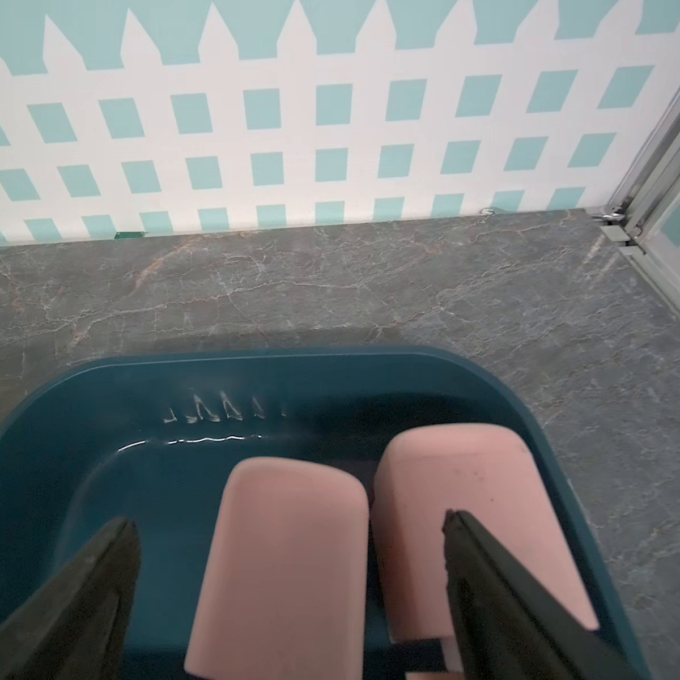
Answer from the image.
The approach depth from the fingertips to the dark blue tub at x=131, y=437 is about 117 millimetres.
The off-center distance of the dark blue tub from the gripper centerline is 97 millimetres to the left.
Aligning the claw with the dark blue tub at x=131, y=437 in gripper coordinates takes 97 millimetres to the left and 71 millimetres down.
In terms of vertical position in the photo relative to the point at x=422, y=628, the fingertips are further up.
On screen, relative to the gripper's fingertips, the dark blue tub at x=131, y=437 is higher.
